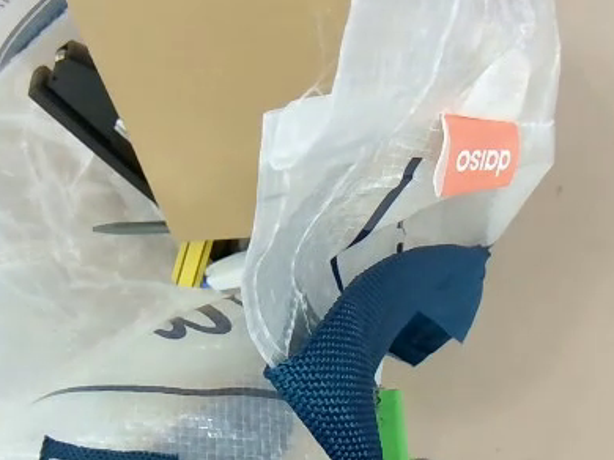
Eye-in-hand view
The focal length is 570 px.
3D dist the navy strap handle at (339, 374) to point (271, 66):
16.2 cm.
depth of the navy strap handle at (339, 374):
11.5 cm.
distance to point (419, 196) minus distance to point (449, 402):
-24.9 cm.
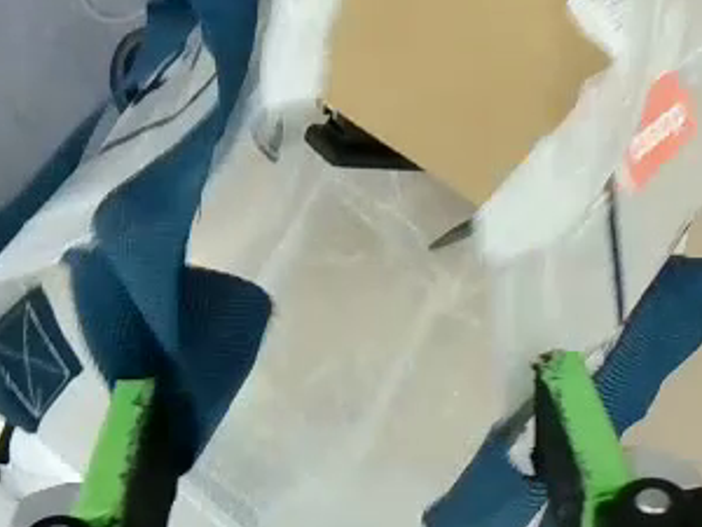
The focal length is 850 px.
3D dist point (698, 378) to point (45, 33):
160.0 cm.
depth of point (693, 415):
51.5 cm.
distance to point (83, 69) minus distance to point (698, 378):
122.0 cm.
